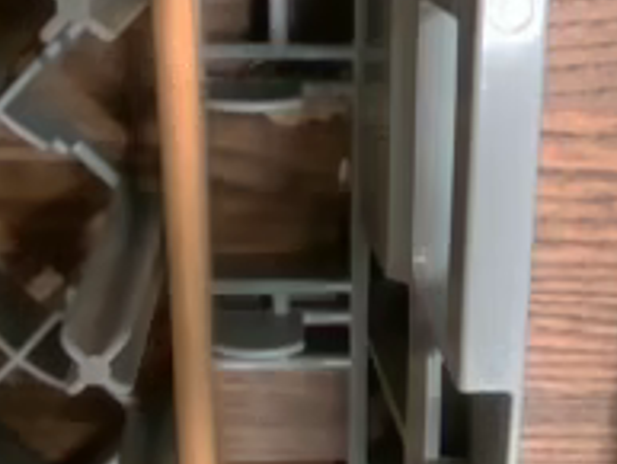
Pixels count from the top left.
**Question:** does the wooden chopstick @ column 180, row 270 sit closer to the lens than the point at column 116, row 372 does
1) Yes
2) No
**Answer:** 2) No

